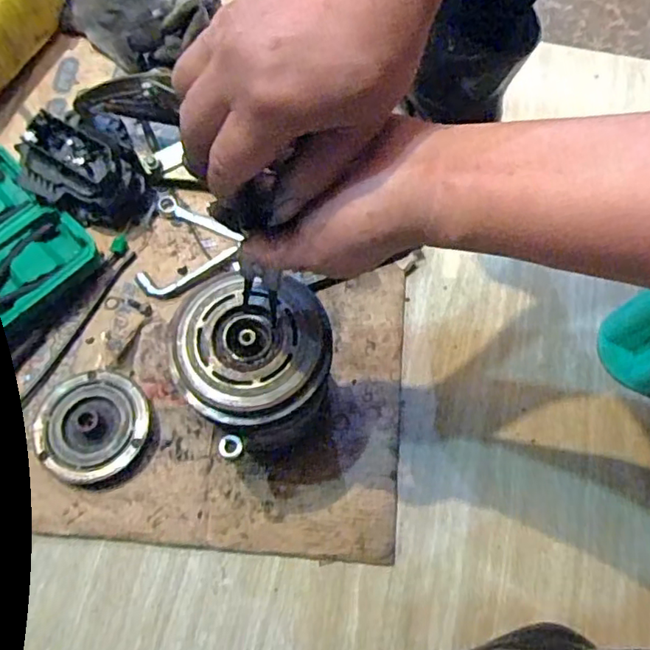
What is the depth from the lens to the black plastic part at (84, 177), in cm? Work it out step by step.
Edges: (19, 183), (149, 183)
Real size parallel to the image plane ≈ 13.6 cm
Apparent size = 149 - 19 = 130 px
Focal length ≈ 580 px
Distance from the camera = focal length · real size / apparent size = 580 · 13.6 / 130 = 60.7 cm
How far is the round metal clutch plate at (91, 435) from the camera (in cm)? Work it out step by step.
Edges: (31, 427), (151, 427)
Real size parallel to the image plane ≈ 11.2 cm
Apparent size = 151 - 31 = 120 px
Distance from the camera = focal length · real size / apparent size = 580 · 11.2 / 120 = 54.1 cm
